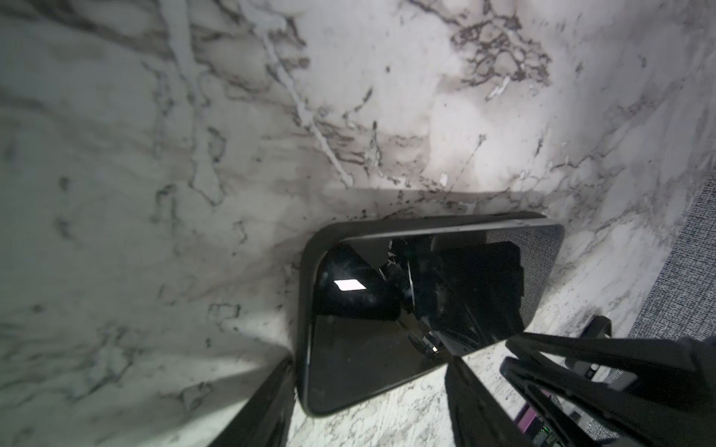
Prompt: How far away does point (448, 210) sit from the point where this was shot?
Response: about 4.5 in

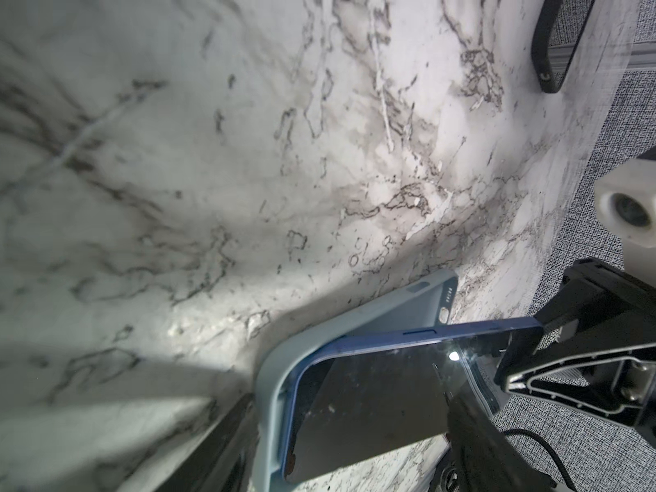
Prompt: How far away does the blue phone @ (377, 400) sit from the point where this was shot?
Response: about 4.8 in

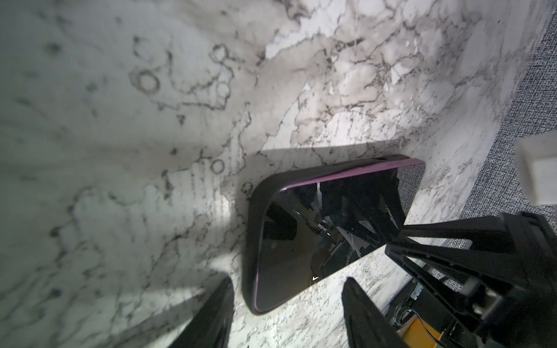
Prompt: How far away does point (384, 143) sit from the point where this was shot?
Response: about 5.6 in

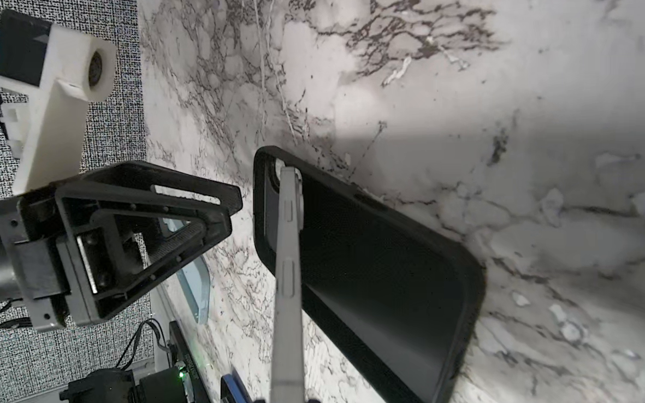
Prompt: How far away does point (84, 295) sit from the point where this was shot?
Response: about 6.7 in

